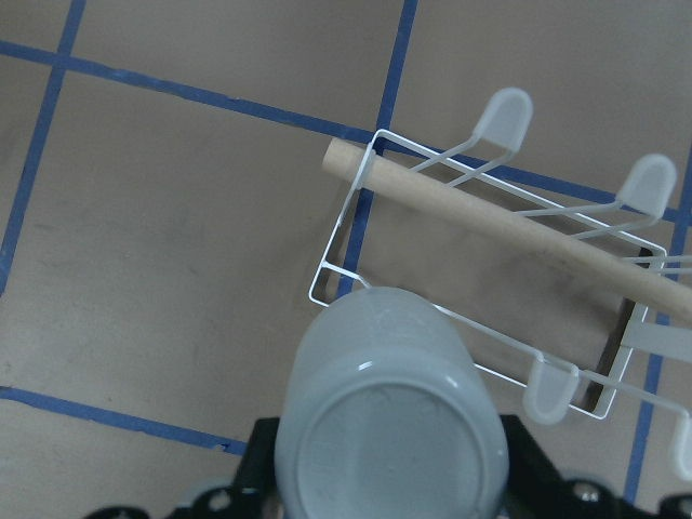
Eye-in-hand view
distance from camera to the spot at (x=388, y=258)? -> 36.5 centimeters
Which sits in front relative to the camera, the spot at (x=524, y=74) or the spot at (x=275, y=498)? -> the spot at (x=275, y=498)
From the camera, how far is the spot at (x=55, y=400)? -> 35.3 centimeters
